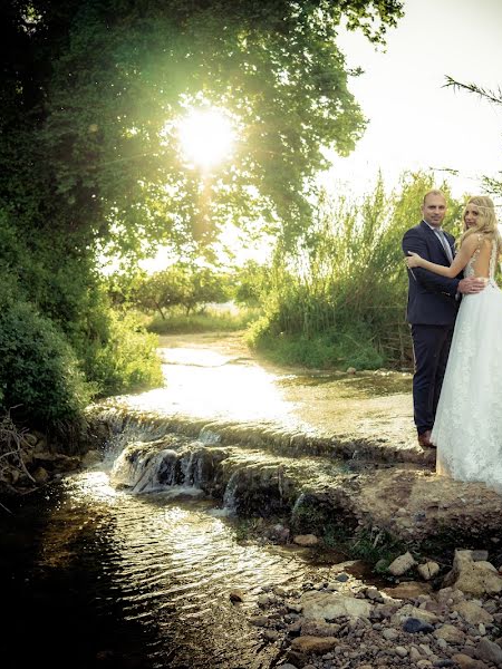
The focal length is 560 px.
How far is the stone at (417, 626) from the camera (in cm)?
335.7
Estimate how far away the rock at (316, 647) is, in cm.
326.0
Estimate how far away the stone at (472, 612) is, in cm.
345.7
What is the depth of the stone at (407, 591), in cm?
386.3
